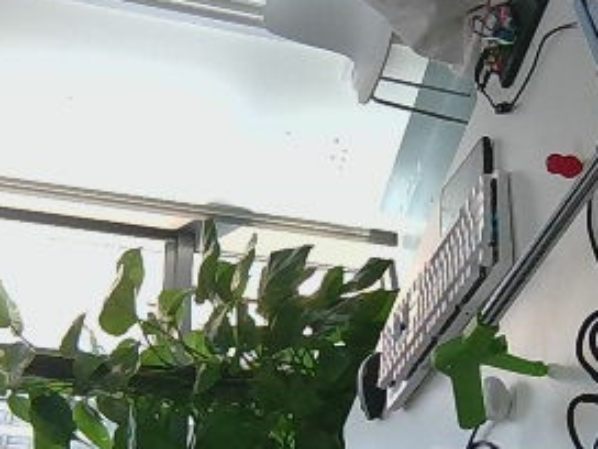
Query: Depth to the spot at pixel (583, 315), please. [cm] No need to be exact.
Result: Approximately 94 centimetres
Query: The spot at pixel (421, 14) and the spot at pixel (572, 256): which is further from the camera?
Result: The spot at pixel (421, 14)
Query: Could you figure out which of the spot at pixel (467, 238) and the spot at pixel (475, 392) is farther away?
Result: The spot at pixel (467, 238)
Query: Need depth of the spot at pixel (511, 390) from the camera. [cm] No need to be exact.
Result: Approximately 108 centimetres
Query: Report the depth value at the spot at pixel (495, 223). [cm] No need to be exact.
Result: Approximately 114 centimetres
